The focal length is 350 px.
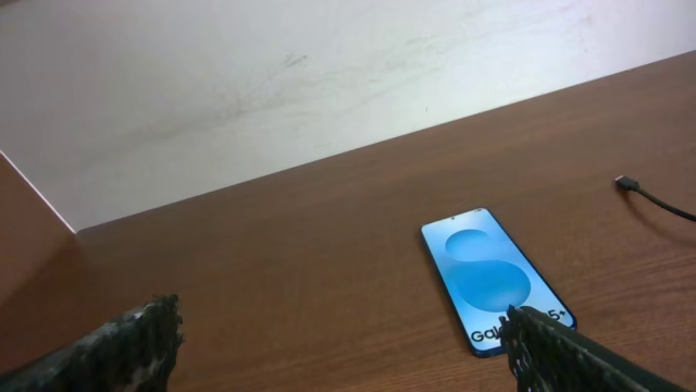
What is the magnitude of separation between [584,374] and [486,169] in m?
0.412

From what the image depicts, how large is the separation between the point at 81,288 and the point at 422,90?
1.944ft

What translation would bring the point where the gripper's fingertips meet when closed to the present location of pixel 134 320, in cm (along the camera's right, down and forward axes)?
(-4.6, -0.7, -1.8)

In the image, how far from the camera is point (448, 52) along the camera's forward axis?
55.4 cm

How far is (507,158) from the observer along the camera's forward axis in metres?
0.460

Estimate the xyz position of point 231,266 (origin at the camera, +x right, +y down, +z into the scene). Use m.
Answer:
(-0.145, 0.086, 0.435)

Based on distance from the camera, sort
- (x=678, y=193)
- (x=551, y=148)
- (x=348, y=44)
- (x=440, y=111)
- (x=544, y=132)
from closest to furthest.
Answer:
(x=678, y=193) → (x=551, y=148) → (x=544, y=132) → (x=348, y=44) → (x=440, y=111)

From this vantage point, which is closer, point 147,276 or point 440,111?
point 147,276

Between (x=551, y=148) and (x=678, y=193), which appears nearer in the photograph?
(x=678, y=193)

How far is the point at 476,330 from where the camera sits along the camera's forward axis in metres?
0.261

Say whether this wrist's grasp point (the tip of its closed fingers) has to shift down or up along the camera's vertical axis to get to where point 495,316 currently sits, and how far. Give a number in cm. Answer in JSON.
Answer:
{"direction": "down", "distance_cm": 5.6}

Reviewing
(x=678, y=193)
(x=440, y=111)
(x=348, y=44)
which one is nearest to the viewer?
(x=678, y=193)

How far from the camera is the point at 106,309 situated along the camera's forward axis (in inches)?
17.06

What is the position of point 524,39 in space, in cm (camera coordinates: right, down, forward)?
(27.6, -24.6, 54.9)

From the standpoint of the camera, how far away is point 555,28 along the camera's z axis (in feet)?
1.779

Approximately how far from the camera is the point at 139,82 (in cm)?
55.7

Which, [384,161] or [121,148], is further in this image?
[121,148]

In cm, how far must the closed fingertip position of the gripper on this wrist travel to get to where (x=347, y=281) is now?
26.4

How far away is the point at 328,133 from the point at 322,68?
0.355 feet

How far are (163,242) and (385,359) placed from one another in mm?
416

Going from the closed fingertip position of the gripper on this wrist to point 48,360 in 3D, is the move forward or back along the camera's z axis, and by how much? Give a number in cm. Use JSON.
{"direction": "back", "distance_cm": 3.5}

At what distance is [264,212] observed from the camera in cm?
52.8

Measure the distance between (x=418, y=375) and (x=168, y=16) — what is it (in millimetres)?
568

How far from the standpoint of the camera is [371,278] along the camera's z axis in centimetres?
34.9

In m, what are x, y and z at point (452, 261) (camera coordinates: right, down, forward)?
(0.096, 0.060, 0.324)

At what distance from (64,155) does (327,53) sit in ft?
1.609

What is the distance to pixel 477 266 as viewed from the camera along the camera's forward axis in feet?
1.019
